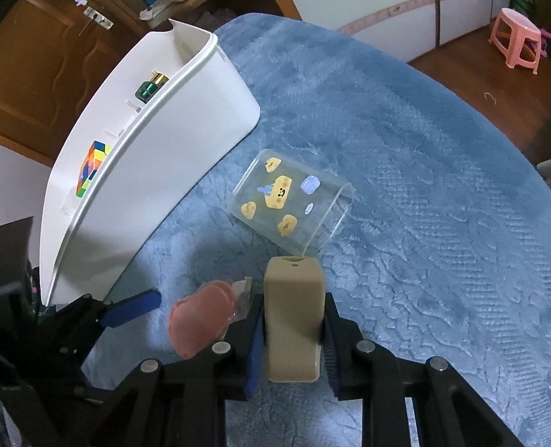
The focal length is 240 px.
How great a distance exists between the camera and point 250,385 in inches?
2.54

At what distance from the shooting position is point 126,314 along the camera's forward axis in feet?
0.499

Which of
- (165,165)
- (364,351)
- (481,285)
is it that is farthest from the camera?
(165,165)

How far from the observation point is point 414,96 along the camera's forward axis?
13.4cm

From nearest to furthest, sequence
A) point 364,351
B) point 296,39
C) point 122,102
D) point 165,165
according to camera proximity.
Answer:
point 364,351, point 165,165, point 296,39, point 122,102

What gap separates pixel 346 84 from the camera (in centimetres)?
16.0

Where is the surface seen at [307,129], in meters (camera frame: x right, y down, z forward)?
(0.021, -0.067, 0.163)

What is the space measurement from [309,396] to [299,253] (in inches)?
3.39

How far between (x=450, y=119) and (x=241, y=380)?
181 millimetres

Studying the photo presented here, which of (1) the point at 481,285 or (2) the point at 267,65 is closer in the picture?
(1) the point at 481,285

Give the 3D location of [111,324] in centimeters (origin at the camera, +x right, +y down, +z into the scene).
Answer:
(-12.4, 7.2, 14.0)

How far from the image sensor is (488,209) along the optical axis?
3.88 inches

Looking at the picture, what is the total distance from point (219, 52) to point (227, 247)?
128 mm

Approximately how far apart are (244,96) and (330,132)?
0.212 ft

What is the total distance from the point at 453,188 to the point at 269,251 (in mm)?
118

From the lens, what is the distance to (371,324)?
0.373 ft

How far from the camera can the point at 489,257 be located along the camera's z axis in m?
0.093

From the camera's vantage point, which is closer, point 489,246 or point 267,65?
point 489,246

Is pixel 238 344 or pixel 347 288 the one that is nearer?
pixel 238 344

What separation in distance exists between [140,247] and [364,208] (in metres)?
0.198

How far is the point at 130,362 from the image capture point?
186 mm

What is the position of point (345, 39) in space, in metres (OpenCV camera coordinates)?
(0.061, -0.177, 0.175)

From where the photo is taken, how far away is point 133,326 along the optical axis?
0.192m
